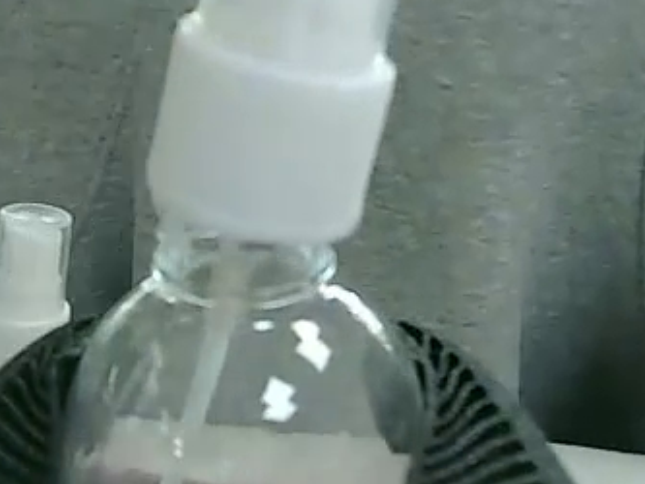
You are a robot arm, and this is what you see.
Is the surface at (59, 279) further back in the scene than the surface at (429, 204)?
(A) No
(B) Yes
(A) No
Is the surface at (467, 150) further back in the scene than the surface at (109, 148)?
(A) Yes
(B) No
(B) No
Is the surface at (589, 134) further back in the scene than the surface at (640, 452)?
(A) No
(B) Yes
(A) No
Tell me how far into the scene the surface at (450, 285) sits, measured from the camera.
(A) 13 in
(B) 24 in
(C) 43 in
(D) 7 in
(A) 13 in
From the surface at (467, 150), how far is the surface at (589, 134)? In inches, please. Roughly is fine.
2 in
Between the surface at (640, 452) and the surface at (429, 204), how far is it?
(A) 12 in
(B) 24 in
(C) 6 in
(C) 6 in
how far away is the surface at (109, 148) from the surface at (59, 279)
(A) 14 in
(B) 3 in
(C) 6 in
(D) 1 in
(C) 6 in
